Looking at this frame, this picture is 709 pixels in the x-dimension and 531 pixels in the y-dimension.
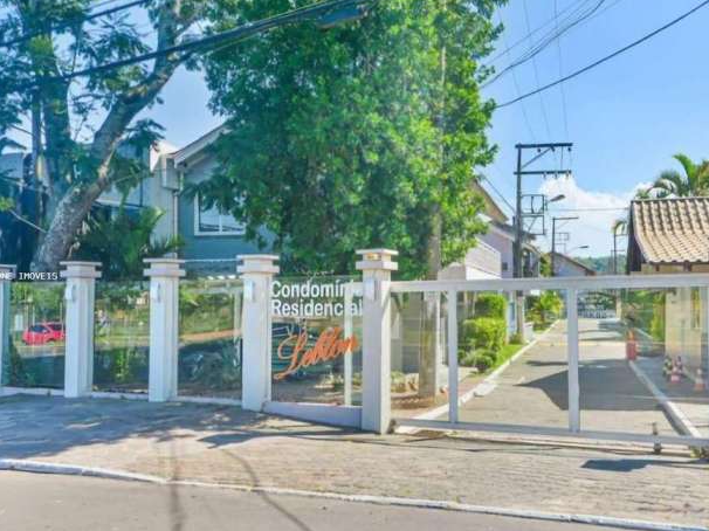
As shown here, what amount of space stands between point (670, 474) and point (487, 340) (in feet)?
21.0

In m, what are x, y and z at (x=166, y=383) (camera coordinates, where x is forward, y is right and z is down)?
(12.99, -3.52, 2.20)

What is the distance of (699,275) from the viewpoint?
9194 millimetres

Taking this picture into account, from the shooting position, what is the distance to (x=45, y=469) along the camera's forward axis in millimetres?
8590

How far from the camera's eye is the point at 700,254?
15328mm

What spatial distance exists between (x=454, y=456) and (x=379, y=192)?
16.9 ft

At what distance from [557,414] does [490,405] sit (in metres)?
1.39

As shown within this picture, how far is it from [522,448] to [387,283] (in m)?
3.11

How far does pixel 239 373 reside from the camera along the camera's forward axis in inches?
503

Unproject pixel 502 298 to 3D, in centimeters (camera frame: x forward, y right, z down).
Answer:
(2159, 460, 104)

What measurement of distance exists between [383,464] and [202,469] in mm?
2186

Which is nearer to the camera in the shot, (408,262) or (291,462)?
(291,462)

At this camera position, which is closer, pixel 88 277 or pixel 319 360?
pixel 319 360

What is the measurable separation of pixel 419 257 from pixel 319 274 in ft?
6.37

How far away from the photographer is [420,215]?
42.7 feet

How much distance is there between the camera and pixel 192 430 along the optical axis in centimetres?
1054

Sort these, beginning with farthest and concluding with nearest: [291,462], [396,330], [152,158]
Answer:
[152,158] > [396,330] > [291,462]

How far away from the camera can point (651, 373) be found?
9.90 m

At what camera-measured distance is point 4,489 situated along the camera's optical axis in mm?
7742

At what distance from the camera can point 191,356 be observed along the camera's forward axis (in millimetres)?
13231

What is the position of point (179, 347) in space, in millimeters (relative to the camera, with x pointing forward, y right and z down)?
(13232, -3337, 1574)

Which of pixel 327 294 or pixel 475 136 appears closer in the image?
pixel 327 294

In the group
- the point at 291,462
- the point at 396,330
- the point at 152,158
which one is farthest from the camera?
the point at 152,158
